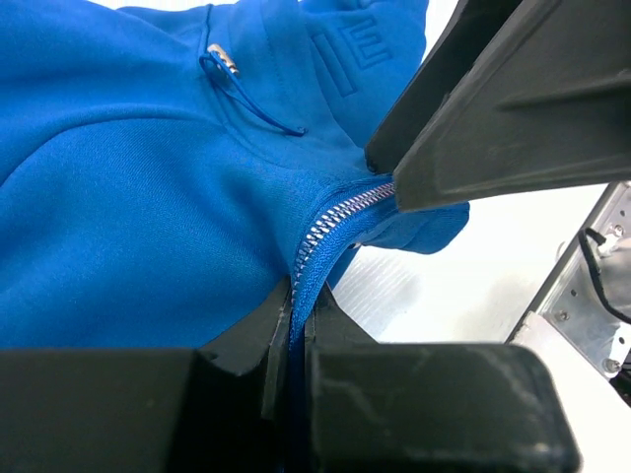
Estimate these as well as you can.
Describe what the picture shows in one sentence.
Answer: A blue garment with a metal-toothed zip is held by dark gripper fingers above a white surface, with some metal hardware at the right edge.
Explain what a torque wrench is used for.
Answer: A torque wrench is used to tighten a bolt or nut to a specific torque.
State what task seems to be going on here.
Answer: The grippers seem to be handling a zipped garment, perhaps to work its zip or fold it.
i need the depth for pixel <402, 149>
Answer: Approximately 16.3 cm.
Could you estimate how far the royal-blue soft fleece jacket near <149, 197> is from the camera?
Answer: Approximately 18.4 cm.
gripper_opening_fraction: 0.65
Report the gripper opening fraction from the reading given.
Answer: 0.65
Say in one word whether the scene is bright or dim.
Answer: Bright
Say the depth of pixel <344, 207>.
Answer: Approximately 12.2 cm.
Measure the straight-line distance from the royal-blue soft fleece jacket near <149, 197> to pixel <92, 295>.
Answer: Approximately 5.1 cm.
